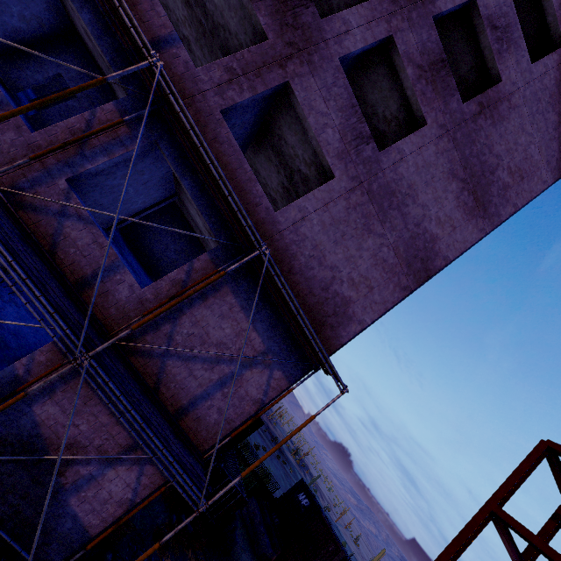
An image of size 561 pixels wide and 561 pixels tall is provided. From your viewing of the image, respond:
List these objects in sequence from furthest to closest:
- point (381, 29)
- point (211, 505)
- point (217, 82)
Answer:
point (211, 505) → point (381, 29) → point (217, 82)

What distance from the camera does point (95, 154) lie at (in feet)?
21.1

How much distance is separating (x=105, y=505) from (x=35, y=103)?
876 cm

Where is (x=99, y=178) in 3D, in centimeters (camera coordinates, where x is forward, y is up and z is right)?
(809, 295, -522)

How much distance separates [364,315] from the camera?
898cm

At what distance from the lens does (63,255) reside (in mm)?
6348

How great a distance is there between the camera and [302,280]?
824cm

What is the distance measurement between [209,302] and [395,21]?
10.3 metres

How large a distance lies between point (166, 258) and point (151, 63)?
1416 centimetres

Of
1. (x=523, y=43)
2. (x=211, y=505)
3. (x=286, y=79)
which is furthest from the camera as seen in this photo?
(x=211, y=505)

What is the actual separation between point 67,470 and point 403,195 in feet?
39.1

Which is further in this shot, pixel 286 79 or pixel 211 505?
pixel 211 505

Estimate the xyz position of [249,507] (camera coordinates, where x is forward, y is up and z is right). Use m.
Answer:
(21.39, -17.35, -2.37)

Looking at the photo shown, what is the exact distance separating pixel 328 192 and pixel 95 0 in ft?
22.3

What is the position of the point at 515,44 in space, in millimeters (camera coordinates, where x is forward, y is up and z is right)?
(10422, 8777, 8745)

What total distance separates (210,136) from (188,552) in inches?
641

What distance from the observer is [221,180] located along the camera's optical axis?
614 centimetres

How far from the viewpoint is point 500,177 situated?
10547 mm

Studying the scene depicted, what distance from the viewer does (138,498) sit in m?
7.14

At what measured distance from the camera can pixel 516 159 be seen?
35.3 feet

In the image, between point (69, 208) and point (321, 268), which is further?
point (321, 268)

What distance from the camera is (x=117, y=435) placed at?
6.90m

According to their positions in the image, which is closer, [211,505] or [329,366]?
[329,366]
